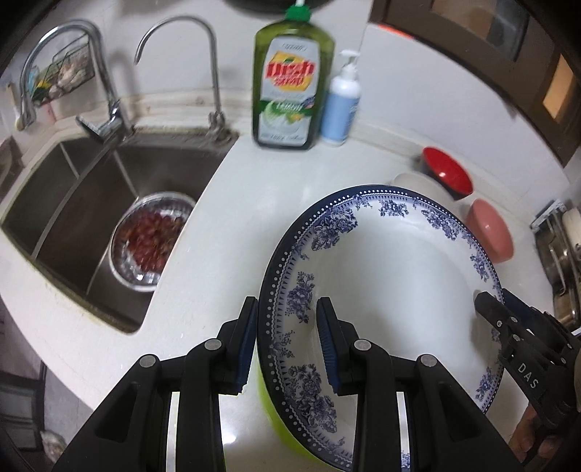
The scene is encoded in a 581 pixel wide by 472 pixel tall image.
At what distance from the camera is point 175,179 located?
437 mm

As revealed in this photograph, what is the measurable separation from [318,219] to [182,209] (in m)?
0.40

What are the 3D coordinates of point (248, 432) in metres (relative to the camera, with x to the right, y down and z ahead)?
(-0.037, 0.174, 0.153)

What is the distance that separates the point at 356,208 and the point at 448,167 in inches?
13.60

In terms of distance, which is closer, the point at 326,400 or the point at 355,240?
the point at 326,400

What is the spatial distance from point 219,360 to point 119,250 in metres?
0.47

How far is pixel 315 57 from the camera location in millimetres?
205

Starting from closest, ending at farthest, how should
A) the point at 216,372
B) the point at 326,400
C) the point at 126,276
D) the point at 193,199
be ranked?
the point at 216,372, the point at 326,400, the point at 126,276, the point at 193,199

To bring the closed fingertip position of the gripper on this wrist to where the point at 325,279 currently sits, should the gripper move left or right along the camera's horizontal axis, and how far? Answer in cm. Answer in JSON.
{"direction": "right", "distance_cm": 2.3}

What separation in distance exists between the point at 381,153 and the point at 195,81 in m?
0.41

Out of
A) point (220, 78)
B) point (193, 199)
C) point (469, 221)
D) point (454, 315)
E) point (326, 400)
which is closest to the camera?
point (326, 400)

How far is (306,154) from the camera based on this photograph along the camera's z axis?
352mm

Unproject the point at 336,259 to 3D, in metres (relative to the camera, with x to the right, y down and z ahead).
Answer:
(0.031, 0.009, 0.142)

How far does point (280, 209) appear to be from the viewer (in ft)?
0.94

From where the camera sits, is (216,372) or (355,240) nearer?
(216,372)

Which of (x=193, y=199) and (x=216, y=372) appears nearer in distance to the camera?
(x=216, y=372)

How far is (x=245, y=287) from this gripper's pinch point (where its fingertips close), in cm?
10.7

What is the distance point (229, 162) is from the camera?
12.71 inches

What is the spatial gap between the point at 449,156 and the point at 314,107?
0.28 metres

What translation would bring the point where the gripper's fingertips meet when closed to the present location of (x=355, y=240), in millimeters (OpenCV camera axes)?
(47, -39, 20)

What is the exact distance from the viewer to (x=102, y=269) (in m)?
0.39

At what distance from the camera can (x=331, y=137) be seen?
13.96 inches

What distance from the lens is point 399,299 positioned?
144 mm

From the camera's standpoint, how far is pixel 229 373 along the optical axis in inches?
2.70

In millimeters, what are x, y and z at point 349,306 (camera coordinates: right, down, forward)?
(39, 38, 134)

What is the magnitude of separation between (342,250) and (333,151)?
28.4 centimetres

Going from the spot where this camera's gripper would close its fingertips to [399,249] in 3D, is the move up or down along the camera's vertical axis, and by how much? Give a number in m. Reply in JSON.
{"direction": "up", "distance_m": 0.033}
